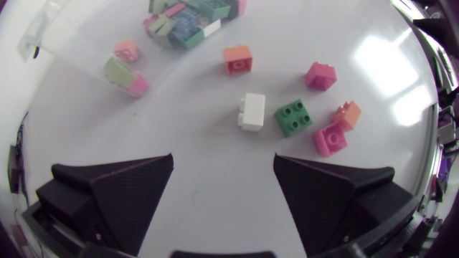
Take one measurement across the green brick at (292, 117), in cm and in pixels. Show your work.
True span ~ 2.9 cm
Edges: (285, 105), (299, 130)
Span in the image = sqrt((299 - 285)**2 + (130 - 105)**2) = 29 px
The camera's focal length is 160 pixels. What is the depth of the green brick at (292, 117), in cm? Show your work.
Distance from the camera = focal length * true span / span in the image = 160 * 2.9 / 29 = 16.0 cm
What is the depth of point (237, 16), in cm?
23.2
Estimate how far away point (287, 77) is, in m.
0.194
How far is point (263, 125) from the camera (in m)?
0.180
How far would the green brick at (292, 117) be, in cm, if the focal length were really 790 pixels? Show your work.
Distance from the camera = focal length * true span / span in the image = 790 * 2.9 / 29 = 79.0 cm
